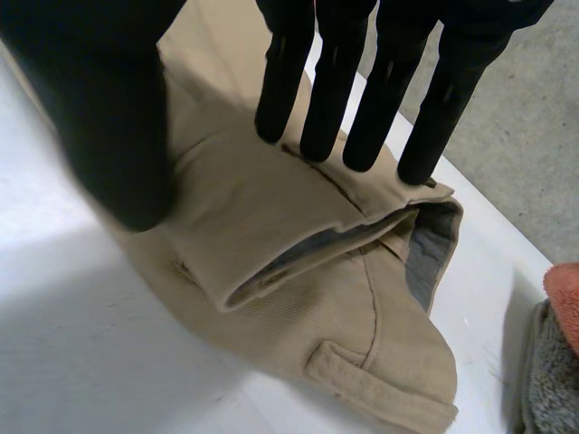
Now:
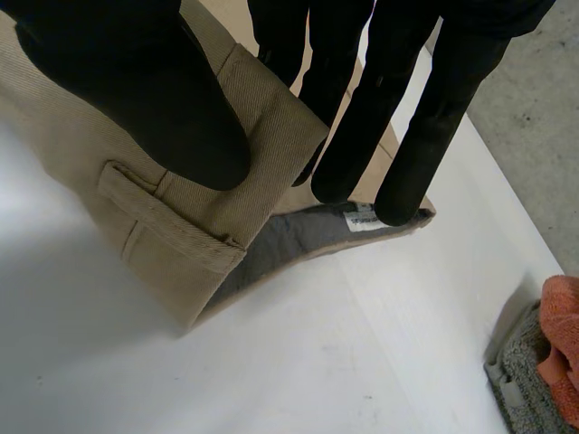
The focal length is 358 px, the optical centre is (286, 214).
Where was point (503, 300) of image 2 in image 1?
[501, 316]
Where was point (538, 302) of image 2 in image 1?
[545, 304]
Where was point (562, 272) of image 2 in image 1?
[551, 264]
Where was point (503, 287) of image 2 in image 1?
[495, 298]
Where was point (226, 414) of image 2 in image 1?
out of view
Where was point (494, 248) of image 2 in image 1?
[469, 249]
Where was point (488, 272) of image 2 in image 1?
[471, 282]
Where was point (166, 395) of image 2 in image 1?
out of view
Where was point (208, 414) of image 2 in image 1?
out of view
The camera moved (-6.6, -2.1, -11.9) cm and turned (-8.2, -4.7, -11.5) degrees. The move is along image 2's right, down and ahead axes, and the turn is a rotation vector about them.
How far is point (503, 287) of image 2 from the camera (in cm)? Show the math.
In image 1: (495, 298)
Lens distortion: small
With the camera's turn undone = (495, 298) rotated by (8.2, 4.7, 11.5) degrees = (512, 292)
Disparity in x = 512 - 503 = 9 px, too small to triangulate
Depth by eye ≈ 42.2 cm
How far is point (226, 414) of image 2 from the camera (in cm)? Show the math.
In image 1: out of view, so can't triangulate
Depth by eye ≈ 17.7 cm
